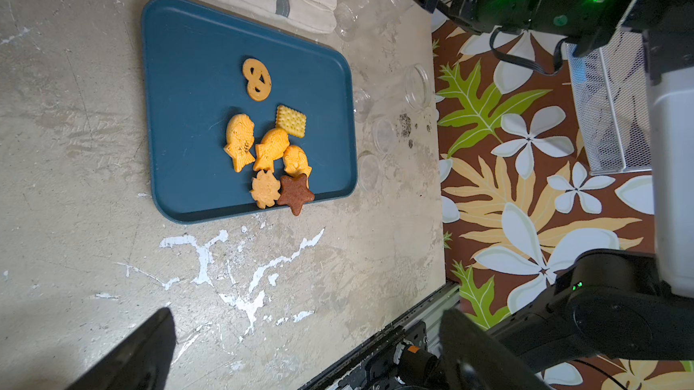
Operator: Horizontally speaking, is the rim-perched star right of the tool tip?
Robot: Nope
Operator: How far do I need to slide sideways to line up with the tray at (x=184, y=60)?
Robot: Left 13cm
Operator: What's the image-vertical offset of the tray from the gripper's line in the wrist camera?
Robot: Up 6cm
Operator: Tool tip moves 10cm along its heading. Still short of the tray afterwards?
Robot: Yep
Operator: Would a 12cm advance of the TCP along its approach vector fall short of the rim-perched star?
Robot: Yep
